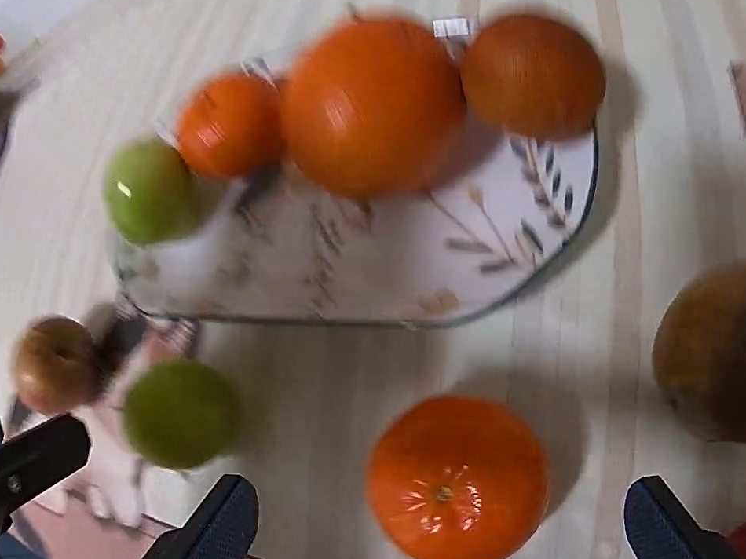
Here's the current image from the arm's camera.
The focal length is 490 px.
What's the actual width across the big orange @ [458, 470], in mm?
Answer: About 61 mm
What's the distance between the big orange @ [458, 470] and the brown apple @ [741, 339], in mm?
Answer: About 99 mm
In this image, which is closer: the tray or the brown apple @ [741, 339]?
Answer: The brown apple
